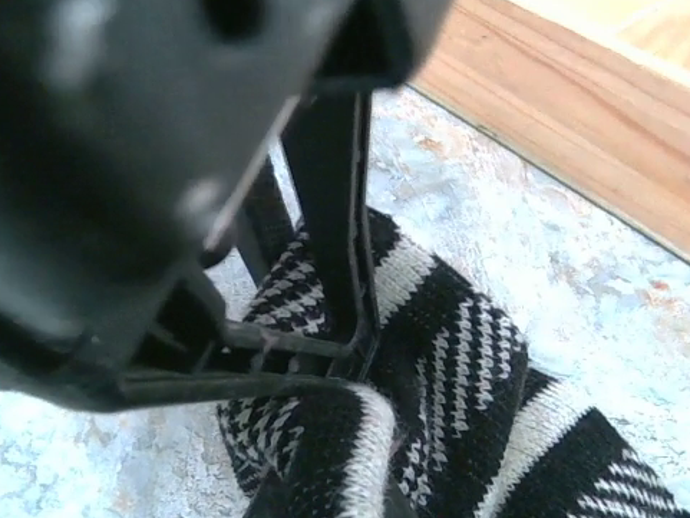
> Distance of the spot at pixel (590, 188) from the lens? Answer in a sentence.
The range from the camera to the spot at pixel (590, 188) is 20.1 centimeters.
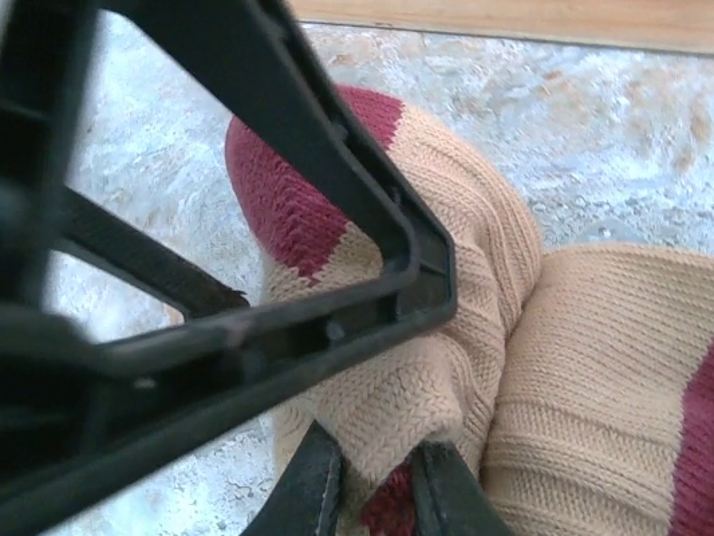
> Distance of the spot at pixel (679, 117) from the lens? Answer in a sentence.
The range from the camera to the spot at pixel (679, 117) is 14.4 centimeters.
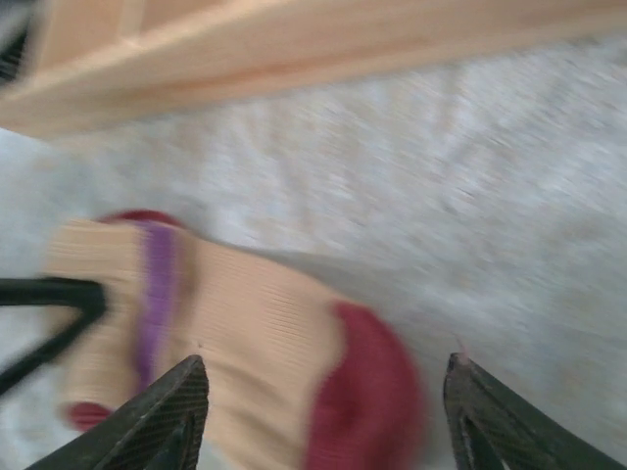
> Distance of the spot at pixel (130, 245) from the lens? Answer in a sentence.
The range from the camera to the spot at pixel (130, 245) is 16.5 centimeters.
